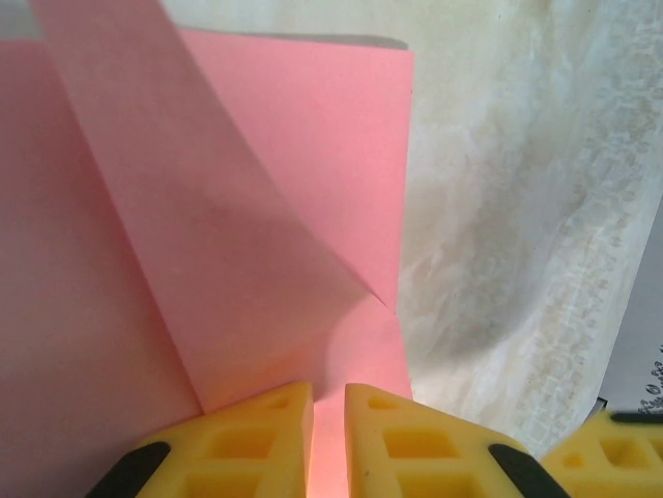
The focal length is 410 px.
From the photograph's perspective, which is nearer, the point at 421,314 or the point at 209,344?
the point at 209,344

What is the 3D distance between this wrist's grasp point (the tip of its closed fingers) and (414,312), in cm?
3.9

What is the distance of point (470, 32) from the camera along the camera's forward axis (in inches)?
3.93

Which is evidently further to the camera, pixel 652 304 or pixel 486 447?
pixel 652 304

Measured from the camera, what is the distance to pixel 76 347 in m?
0.055

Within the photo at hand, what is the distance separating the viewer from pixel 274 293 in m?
0.077

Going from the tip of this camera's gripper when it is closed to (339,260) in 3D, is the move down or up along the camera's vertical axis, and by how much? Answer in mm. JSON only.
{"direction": "up", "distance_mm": 32}

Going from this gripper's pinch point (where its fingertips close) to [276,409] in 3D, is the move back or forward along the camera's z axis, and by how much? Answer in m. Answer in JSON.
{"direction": "back", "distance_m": 0.018}

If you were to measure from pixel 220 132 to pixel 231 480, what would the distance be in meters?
0.051

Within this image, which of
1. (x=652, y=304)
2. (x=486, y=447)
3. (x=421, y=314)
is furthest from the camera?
(x=652, y=304)

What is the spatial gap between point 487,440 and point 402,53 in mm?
75

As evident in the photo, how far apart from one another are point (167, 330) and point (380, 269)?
2.09 inches

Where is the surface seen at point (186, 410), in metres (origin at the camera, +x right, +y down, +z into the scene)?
(-0.024, 0.028, 0.071)

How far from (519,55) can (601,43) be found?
0.255 feet

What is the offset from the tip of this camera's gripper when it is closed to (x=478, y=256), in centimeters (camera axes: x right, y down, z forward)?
(5.1, -3.3, 4.5)

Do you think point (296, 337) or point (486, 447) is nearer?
point (486, 447)

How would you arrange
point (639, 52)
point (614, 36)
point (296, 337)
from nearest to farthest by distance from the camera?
1. point (296, 337)
2. point (614, 36)
3. point (639, 52)

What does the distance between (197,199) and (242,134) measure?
13 mm

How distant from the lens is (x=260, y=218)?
7.0cm

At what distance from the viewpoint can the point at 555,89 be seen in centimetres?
14.7

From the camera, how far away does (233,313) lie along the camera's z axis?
0.072 meters

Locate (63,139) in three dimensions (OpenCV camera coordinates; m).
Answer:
(-0.031, -0.013, 0.048)

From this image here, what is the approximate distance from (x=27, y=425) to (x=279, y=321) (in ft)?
0.136

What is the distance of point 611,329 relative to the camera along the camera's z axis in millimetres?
419

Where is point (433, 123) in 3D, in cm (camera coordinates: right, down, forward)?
(2.7, -3.1, 10.0)

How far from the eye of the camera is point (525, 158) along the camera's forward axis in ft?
0.473

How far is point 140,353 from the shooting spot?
0.203ft
